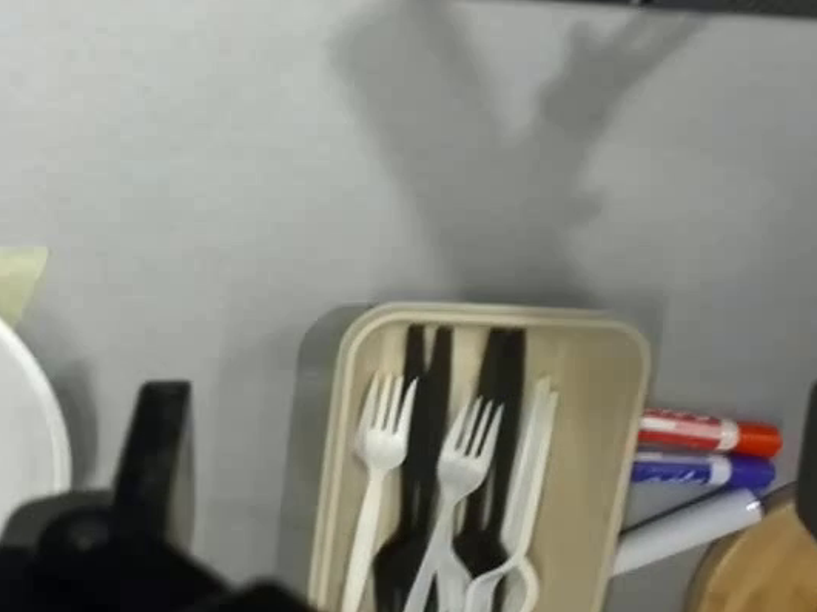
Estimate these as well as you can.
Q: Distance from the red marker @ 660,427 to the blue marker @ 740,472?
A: 5.8 cm.
